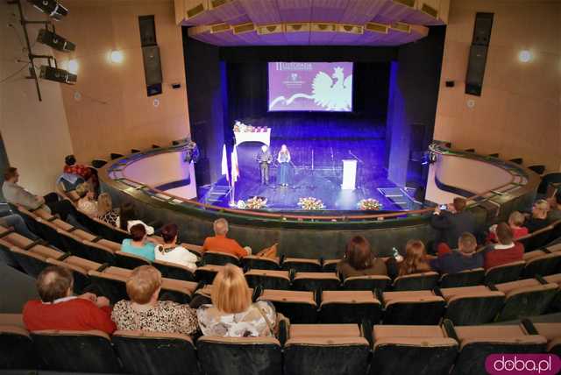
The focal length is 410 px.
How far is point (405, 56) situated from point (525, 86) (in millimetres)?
2926

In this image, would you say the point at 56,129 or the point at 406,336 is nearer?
the point at 406,336

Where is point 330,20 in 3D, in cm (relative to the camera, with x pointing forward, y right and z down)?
(793, 98, -326)

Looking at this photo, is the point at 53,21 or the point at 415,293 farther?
the point at 53,21

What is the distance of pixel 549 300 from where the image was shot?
119 inches

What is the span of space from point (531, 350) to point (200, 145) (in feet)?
30.9

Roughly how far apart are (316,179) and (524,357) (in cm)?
872

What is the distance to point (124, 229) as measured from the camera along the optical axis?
183 inches

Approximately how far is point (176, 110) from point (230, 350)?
28.6 ft

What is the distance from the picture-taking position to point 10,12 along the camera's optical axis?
604 centimetres

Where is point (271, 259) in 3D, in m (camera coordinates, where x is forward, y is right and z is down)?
(3.82, -0.09, 0.68)

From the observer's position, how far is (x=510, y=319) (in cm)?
306

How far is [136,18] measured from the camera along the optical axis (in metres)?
8.80

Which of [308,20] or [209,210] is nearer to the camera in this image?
[209,210]

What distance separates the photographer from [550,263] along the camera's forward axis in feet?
11.8

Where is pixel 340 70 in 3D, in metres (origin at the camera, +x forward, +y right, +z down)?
(13.16, 1.94, -3.79)

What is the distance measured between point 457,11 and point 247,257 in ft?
25.6

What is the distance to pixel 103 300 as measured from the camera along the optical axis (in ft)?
8.60

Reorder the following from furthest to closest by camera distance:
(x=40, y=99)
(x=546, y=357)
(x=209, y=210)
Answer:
(x=40, y=99) → (x=209, y=210) → (x=546, y=357)

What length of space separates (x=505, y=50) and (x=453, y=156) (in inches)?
93.2

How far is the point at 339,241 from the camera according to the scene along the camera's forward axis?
461 cm

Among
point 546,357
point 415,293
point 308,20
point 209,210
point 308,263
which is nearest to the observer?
point 546,357

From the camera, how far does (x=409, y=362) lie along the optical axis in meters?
2.25
